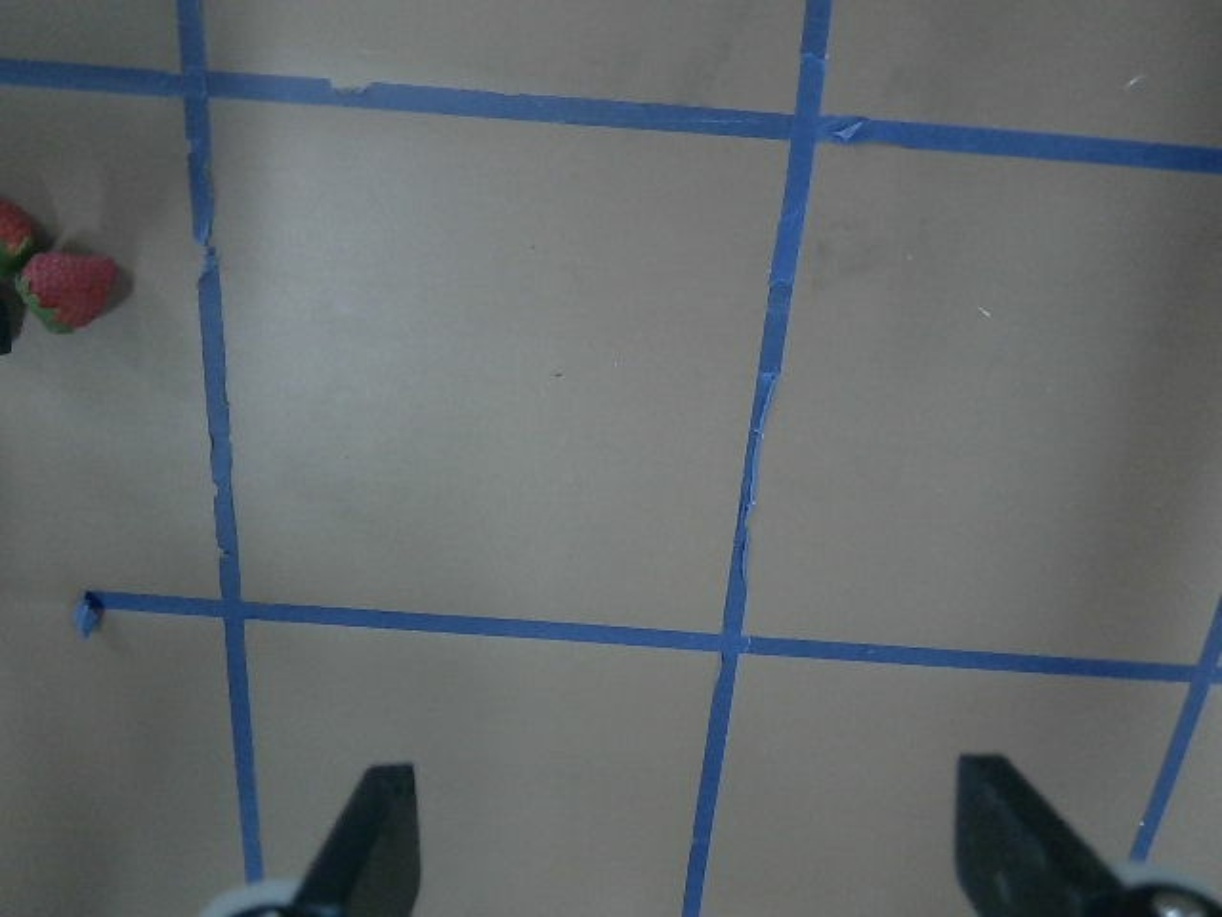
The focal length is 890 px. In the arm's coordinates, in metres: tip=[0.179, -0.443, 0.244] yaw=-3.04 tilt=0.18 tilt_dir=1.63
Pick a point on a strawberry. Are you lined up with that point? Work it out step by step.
Strawberry: at (65, 287)
Spot straight below the gripper: (648, 435)
Gap right in the image ~ -0.233 m
Gap up in the image ~ 0.075 m
Image right, in the arm's axes = (cos(yaw), sin(yaw)) = (cos(-3.04), sin(-3.04)) = (-0.995, -0.101)
Image up, in the arm's axes = (-sin(yaw), cos(yaw)) = (0.101, -0.995)
Move = gap right * image right + gap up * image up = -0.233 * (-0.995, -0.101) + 0.075 * (0.101, -0.995) = (0.239, -0.051) m
Goal = tip + move = (0.179, -0.443) + (0.239, -0.051) = (0.418, -0.494) m
Distance to move = sqrt(0.239**2 + (-0.051)**2) = 0.244 m
Lined up (within 0.02 m)? 0.244 >= 0.02, so no
